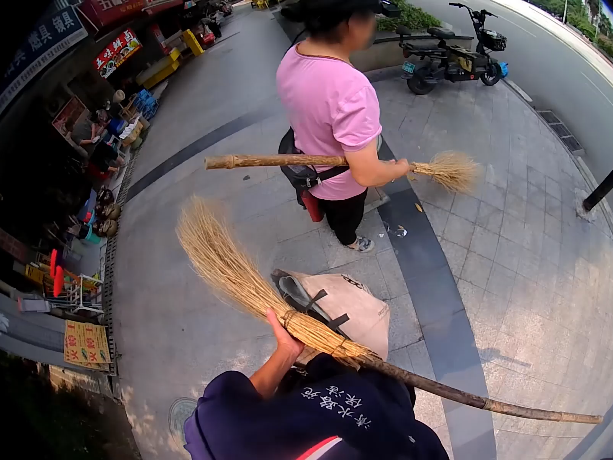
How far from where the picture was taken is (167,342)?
5.372 feet

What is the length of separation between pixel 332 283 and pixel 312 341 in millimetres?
311

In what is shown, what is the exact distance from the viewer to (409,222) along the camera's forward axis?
4.695ft

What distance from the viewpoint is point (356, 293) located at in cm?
78.6

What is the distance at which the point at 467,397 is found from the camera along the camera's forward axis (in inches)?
12.13

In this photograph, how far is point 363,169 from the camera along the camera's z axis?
1.891 feet

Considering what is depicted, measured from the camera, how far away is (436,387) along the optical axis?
348 mm

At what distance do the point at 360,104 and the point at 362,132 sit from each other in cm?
7.3

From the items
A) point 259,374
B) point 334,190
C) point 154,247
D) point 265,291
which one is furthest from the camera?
point 154,247

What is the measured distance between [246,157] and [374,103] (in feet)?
1.065

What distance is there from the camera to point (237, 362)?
1369mm

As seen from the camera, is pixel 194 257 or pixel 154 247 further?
pixel 154 247

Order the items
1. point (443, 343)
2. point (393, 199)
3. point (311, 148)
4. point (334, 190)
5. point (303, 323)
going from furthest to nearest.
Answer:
point (393, 199) > point (443, 343) > point (334, 190) > point (311, 148) > point (303, 323)

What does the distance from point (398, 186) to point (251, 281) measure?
1.294m

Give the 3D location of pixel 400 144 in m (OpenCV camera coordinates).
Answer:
(0.773, -0.725, 1.778)

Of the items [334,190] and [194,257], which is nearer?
[194,257]

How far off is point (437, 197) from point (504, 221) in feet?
1.818

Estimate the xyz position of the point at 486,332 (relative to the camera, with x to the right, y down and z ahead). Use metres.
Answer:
(1.075, 0.615, 1.013)

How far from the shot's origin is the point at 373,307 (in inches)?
31.05

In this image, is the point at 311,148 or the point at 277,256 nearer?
the point at 311,148

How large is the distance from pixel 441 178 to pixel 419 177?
490 mm

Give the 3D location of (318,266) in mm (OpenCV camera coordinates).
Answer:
(75, 235, 1505)

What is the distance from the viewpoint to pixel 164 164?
8.807 feet
